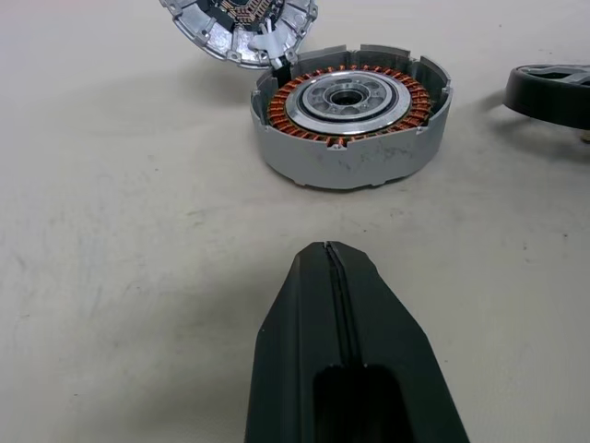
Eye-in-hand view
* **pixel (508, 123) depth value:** 183 mm
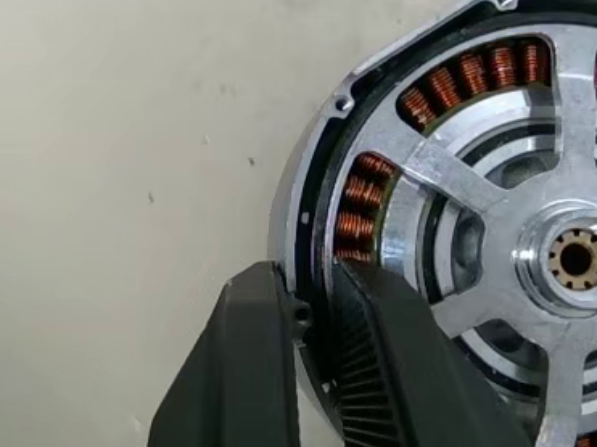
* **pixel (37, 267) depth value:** 128 mm
